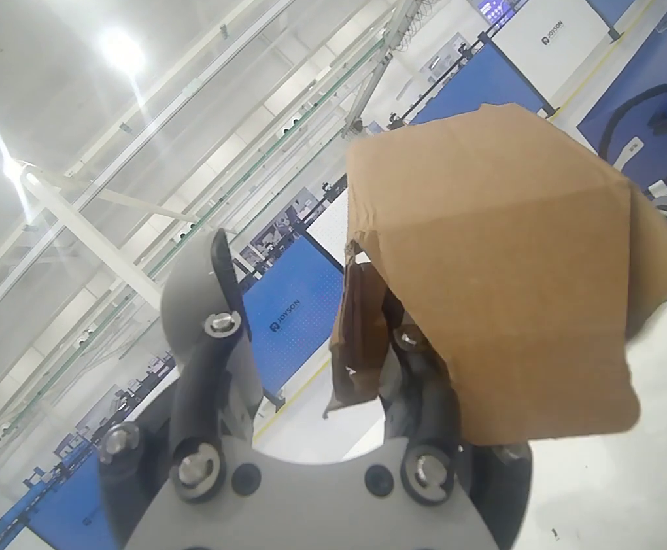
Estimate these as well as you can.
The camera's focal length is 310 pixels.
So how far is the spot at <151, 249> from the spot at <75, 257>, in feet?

3.7 feet

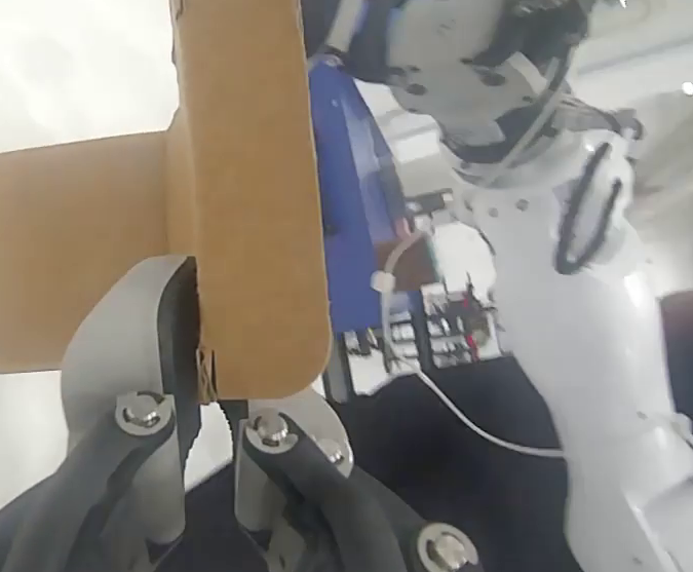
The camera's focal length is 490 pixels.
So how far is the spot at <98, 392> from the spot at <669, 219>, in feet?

25.7 feet

